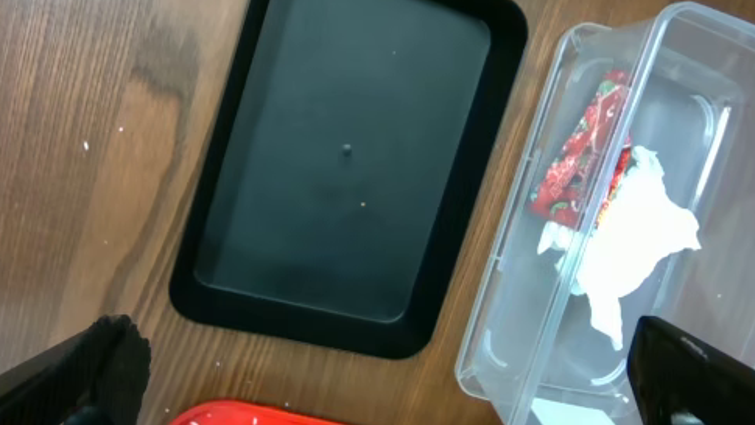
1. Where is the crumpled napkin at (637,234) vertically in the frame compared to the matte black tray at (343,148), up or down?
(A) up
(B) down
B
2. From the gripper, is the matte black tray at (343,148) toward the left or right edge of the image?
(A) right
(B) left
B
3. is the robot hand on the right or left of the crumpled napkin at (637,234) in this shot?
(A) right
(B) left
B
